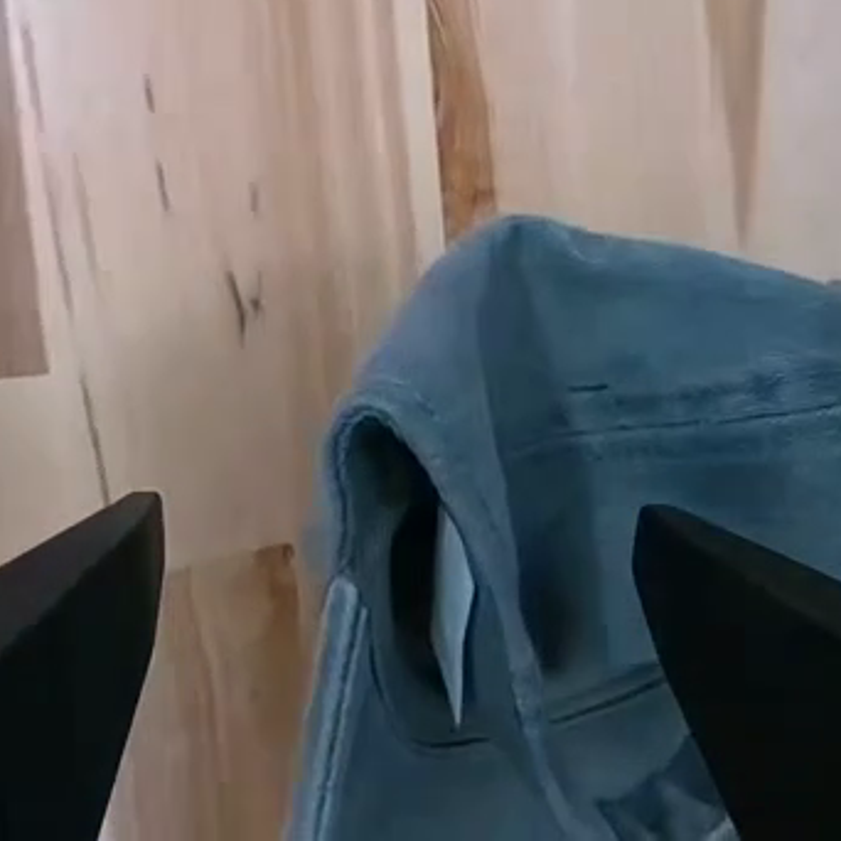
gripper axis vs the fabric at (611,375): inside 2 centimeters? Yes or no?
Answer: No
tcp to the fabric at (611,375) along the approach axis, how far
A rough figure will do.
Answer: 4 centimeters
